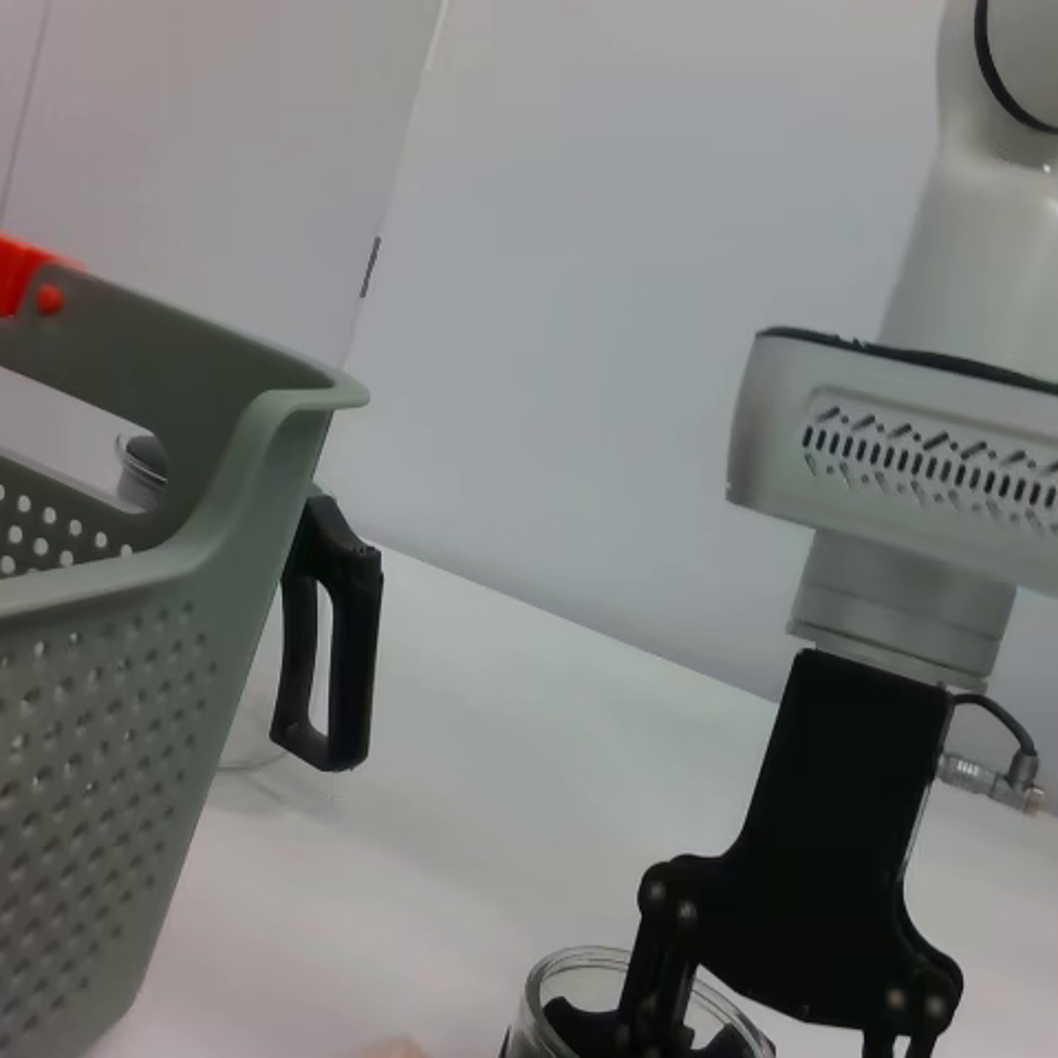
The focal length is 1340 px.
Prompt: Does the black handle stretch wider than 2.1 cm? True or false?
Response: true

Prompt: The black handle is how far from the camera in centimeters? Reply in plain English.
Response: It's about 51.9 cm away.

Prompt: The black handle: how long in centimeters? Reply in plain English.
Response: Probably 10.5 cm.

